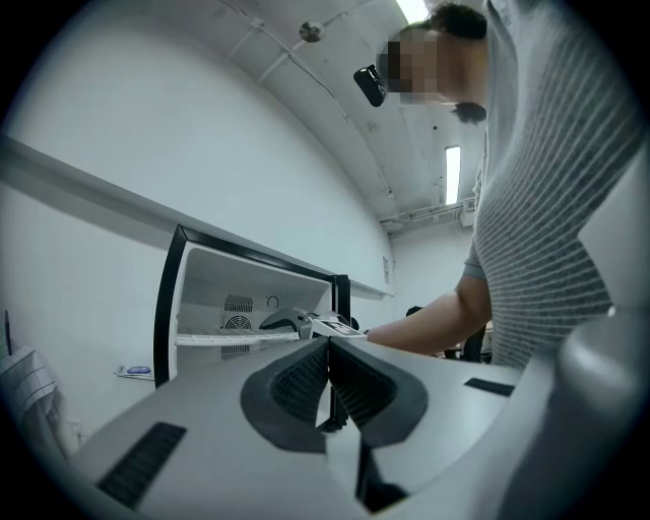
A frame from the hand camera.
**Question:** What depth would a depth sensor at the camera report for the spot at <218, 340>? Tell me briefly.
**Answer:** Around 0.8ft.

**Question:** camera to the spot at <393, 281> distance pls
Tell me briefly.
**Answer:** About 12.0ft from the camera.

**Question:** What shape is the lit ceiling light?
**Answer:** Long, thin rectangle

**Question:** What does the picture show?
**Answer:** A wide-angle view past a gripper's dark ribbed fingers shows a person in a grey striped top reaching toward an open white compartment with a black frame in a white room.

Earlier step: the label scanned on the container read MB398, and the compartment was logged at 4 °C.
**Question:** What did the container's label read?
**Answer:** The container's label read MB398.

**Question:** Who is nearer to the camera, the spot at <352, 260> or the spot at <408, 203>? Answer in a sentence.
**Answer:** Pretty sure it's the spot at <352, 260>.

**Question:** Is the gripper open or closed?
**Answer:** Almost closed, tips nearly touching

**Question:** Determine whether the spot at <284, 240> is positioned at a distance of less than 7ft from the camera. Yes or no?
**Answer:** Yes

